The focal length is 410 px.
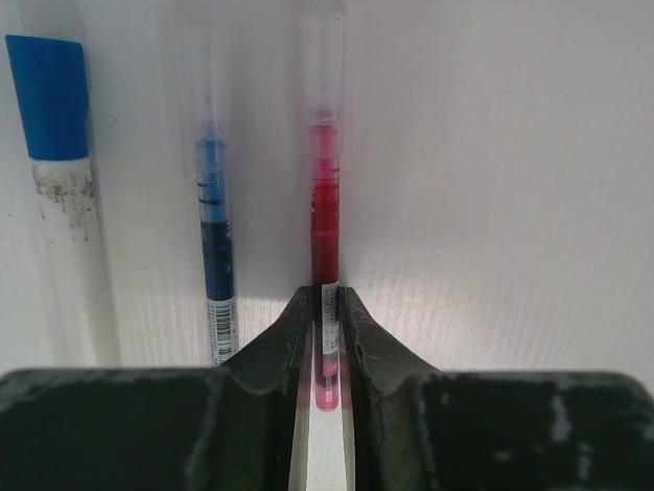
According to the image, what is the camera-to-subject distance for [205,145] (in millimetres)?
124

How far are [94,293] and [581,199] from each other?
174 millimetres

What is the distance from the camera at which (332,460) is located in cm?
18.4

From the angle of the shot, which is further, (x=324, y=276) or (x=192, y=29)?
(x=324, y=276)

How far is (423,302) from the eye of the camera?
0.16m

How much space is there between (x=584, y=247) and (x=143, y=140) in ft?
0.53

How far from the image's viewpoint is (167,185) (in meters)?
0.13

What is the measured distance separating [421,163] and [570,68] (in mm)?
56

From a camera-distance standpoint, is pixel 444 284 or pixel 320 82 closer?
pixel 320 82

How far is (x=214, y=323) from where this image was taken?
0.469 feet

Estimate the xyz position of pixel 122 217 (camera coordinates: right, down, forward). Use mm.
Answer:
(-66, -9, 132)

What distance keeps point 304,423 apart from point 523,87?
0.402 ft

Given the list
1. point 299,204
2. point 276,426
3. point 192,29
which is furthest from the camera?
point 299,204

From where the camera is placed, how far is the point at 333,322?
149 millimetres

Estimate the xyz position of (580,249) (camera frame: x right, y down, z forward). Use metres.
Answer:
(0.098, 0.001, 0.156)

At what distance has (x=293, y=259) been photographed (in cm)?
14.4

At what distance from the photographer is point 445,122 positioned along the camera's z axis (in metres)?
0.13

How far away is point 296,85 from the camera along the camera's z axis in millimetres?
122

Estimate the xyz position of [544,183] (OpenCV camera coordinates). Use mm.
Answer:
(78, -22, 144)

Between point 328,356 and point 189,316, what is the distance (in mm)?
53

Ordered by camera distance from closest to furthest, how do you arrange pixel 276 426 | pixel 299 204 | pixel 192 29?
pixel 276 426
pixel 192 29
pixel 299 204

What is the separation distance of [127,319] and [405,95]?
0.12 m

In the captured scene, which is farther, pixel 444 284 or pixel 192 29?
pixel 444 284
